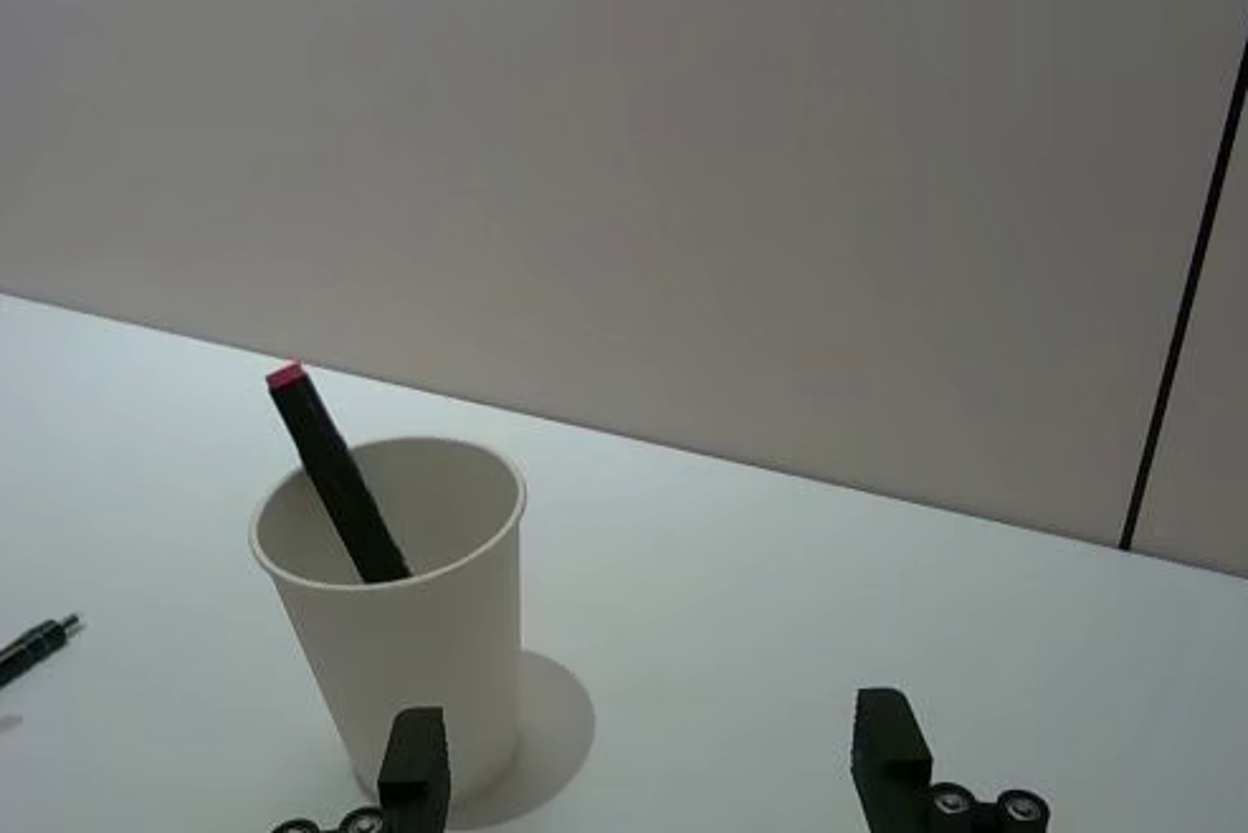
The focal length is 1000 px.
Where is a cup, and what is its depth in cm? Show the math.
Position in the image: (424, 639)
Edges: (286, 614), (517, 622)
Apparent size = sqrt((517 - 286)**2 + (622 - 614)**2) = 231 px
Real size ~ 7.4 cm
Depth = focal length * real size / apparent size = 1000 * 7.4 / 231 = 32.0 cm
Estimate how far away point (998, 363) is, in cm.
45.6
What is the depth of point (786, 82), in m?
0.438
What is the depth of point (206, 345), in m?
0.699
